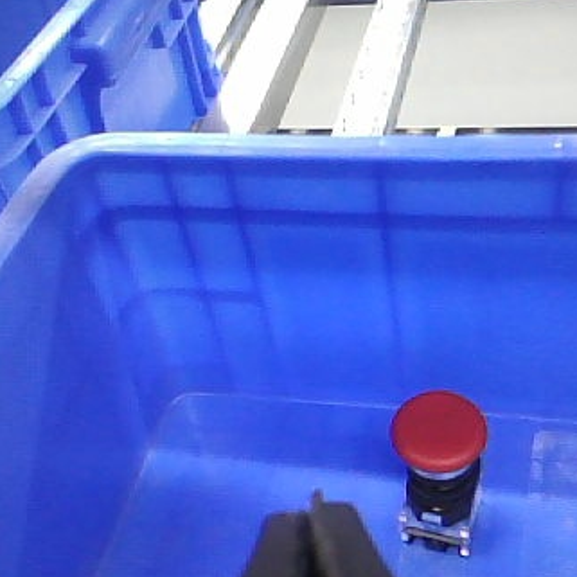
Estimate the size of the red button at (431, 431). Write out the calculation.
Physical span ≈ 3.8 cm
Endpoints: (390, 431), (488, 431)
Apparent span = 488 - 390 = 98 px
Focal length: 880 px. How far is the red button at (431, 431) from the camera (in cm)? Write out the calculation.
Distance = focal length · physical span / apparent span = 880 · 3.8 / 98 = 34.1 cm
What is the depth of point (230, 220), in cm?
38.0
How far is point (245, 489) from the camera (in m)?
0.43
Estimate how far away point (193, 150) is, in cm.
36.2
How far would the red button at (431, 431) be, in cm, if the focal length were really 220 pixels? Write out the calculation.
Distance = focal length · physical span / apparent span = 220 · 3.8 / 98 = 8.5 cm
